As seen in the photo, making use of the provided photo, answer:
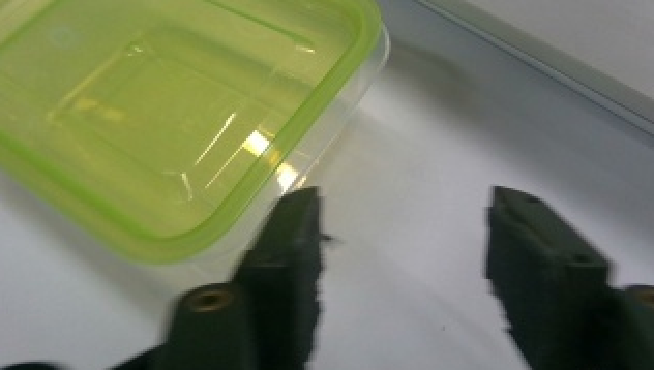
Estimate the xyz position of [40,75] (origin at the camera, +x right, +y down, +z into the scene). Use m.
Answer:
(-0.133, -0.051, 0.224)

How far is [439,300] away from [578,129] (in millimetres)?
88

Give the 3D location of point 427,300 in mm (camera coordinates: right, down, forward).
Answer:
(34, 39, 149)

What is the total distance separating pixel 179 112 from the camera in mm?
204

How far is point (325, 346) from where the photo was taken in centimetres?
14.8

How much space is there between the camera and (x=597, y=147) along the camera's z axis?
0.535 ft

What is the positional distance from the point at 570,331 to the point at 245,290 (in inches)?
2.09

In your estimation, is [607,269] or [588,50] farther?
[588,50]

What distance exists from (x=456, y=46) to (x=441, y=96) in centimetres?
2.9

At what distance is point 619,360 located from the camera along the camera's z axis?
62mm

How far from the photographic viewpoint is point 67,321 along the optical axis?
0.558 ft

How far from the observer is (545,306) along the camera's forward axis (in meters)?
0.07

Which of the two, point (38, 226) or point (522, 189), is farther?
point (38, 226)

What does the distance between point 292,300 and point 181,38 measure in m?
0.18

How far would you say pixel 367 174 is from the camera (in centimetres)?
17.5

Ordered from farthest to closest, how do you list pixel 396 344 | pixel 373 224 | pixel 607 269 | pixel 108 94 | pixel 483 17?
pixel 108 94 > pixel 483 17 > pixel 373 224 > pixel 396 344 > pixel 607 269

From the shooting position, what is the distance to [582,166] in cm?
16.1

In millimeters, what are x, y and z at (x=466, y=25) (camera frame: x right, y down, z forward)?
(62, -71, 197)

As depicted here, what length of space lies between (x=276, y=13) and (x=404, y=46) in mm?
63

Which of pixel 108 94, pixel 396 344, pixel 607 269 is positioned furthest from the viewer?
pixel 108 94

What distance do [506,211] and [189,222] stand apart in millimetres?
128

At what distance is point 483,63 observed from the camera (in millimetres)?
191

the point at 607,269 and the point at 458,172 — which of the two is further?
the point at 458,172
